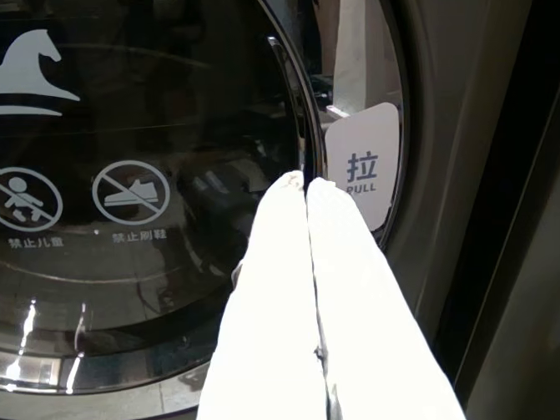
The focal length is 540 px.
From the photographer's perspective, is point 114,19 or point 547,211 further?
point 547,211

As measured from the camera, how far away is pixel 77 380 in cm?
48.8

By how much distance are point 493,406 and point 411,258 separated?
257 mm

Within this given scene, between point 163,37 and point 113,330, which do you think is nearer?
point 163,37

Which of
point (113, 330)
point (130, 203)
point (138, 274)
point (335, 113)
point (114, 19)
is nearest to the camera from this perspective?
point (114, 19)

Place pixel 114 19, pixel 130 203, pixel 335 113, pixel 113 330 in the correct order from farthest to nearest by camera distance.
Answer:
1. pixel 113 330
2. pixel 130 203
3. pixel 335 113
4. pixel 114 19

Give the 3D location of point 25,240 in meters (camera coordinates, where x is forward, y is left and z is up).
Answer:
(0.401, 0.192, -0.023)

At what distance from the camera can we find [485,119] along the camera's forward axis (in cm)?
38.7

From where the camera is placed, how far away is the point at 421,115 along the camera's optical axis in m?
0.362

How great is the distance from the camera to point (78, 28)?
318 mm

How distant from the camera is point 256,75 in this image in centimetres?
33.8

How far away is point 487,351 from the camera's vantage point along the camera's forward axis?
1.810ft

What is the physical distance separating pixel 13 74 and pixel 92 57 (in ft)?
0.169

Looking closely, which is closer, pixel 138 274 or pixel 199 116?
pixel 199 116

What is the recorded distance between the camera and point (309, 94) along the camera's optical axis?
1.129 feet

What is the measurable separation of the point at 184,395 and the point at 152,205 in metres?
0.215

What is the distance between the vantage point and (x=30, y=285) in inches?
17.10

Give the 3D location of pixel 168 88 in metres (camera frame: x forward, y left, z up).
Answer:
(0.342, 0.070, 0.076)

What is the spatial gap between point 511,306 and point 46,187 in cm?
41.1

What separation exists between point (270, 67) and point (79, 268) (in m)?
0.222

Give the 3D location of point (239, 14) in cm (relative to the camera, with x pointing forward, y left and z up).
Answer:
(31.5, 2.4, 11.1)

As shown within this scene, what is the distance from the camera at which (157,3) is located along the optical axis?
311 mm

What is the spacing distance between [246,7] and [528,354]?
1.367 ft
